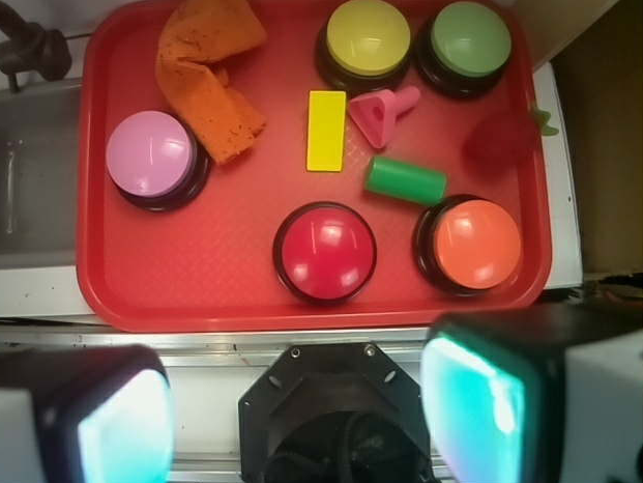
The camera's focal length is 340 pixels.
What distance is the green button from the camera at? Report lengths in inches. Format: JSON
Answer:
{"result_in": 11.3}
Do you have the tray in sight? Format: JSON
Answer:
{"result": true}
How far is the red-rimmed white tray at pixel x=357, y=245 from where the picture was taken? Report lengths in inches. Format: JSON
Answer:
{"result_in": null}
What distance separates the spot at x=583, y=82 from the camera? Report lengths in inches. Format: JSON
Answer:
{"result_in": 12.0}
